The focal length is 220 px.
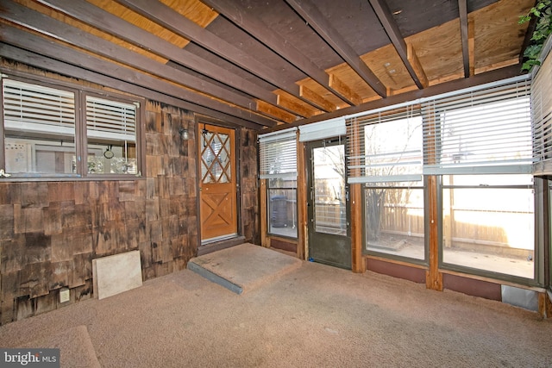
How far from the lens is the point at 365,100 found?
3363mm

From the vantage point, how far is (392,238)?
3131 millimetres

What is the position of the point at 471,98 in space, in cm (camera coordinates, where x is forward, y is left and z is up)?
(243, -211, 92)

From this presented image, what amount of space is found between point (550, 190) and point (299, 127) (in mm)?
2997

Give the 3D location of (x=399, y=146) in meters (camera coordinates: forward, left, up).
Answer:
(2.95, -1.63, 0.49)

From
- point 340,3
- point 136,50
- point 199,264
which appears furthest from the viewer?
point 199,264

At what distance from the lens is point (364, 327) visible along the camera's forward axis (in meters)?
2.08

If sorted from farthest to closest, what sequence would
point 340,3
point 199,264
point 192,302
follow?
1. point 199,264
2. point 192,302
3. point 340,3

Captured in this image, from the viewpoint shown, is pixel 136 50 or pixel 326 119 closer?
pixel 136 50

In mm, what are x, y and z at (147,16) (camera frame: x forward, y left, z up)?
(1504, 858, 1121)

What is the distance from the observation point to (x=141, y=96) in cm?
299

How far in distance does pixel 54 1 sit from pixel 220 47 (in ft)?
3.45

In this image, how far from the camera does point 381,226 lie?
3.23 metres

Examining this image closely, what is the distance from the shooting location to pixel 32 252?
2297mm

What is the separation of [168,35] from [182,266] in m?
3.01

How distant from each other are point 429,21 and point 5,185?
13.3 ft

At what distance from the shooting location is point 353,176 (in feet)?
11.0

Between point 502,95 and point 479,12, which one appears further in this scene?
point 502,95

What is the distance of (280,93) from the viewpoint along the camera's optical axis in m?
3.13

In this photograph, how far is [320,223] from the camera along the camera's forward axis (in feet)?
12.8

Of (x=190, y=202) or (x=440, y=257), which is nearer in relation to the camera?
(x=440, y=257)

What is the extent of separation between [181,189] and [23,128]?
5.71 ft

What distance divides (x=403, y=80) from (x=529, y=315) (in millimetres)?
2769
